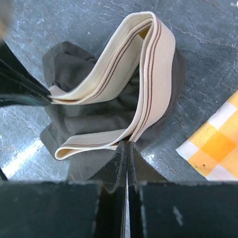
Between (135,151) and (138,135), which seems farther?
(138,135)

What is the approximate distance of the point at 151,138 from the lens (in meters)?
0.19

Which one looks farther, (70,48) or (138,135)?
(70,48)

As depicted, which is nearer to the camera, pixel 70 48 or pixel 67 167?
pixel 70 48

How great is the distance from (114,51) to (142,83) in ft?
0.13

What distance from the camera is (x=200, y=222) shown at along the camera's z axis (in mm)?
29

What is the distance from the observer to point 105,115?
184 millimetres

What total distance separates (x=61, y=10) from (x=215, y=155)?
0.780 feet

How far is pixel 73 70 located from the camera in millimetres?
188

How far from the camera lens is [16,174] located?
277 millimetres

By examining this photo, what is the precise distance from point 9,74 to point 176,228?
13.1 centimetres

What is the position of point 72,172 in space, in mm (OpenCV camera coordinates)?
(-57, 66, 242)

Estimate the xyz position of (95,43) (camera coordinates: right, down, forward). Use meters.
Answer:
(-0.027, -0.086, 0.223)

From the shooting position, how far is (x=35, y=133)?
0.26 metres

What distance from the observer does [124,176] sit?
0.275 ft

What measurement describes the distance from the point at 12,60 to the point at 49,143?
0.14m

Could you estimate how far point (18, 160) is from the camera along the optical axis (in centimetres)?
27.4
